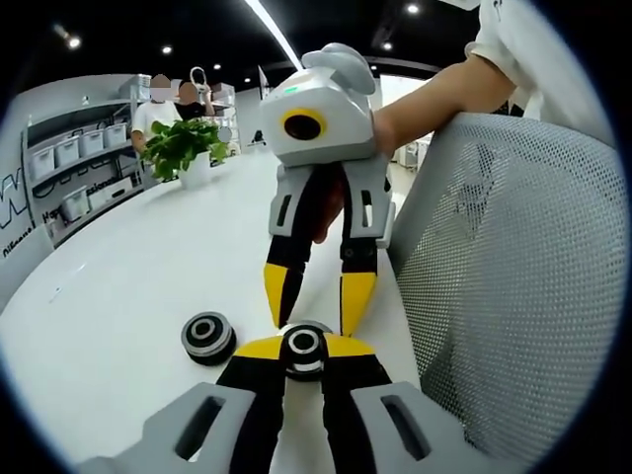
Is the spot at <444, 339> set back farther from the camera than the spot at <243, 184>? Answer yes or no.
No
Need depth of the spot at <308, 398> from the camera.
10.2 cm
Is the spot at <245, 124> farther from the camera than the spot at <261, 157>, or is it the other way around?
The spot at <245, 124>
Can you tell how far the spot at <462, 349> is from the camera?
10.7 cm
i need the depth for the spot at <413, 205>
23.4 cm
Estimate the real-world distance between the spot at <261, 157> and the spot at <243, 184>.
82.7 cm
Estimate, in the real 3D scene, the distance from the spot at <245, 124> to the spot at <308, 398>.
598.1 cm
